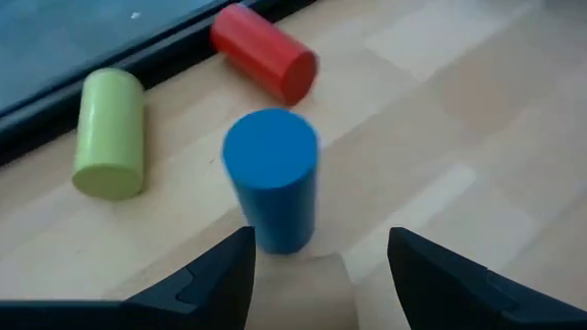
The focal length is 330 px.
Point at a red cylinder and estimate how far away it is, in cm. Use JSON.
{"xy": [265, 52], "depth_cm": 16.9}
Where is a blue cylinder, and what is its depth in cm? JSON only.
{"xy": [270, 152], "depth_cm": 9.8}
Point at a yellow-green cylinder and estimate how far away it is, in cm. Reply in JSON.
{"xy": [109, 159], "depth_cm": 14.2}
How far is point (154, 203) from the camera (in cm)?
15.8
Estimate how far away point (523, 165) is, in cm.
15.8
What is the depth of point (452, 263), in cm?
7.7
